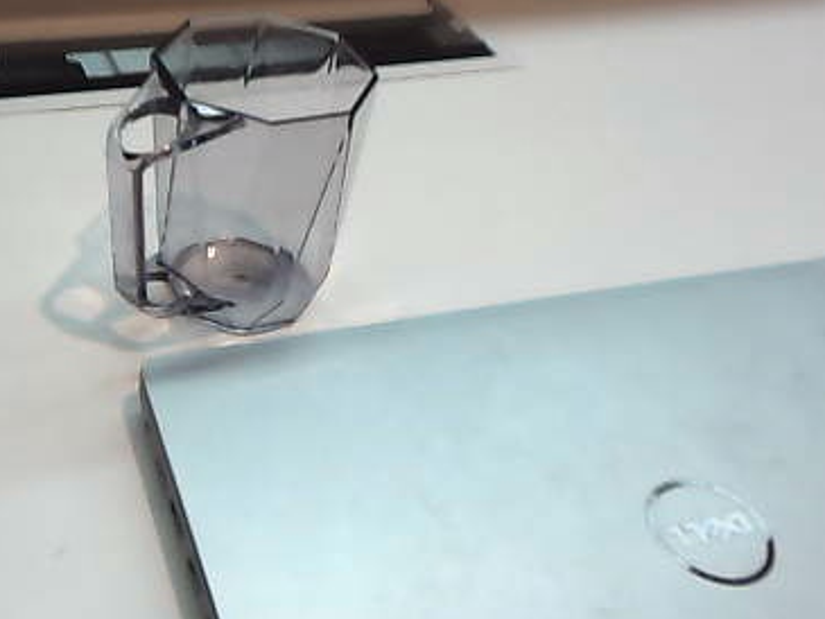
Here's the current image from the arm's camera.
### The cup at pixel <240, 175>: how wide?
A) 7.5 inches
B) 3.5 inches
B

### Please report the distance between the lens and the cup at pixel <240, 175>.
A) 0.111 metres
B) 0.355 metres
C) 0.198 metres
B

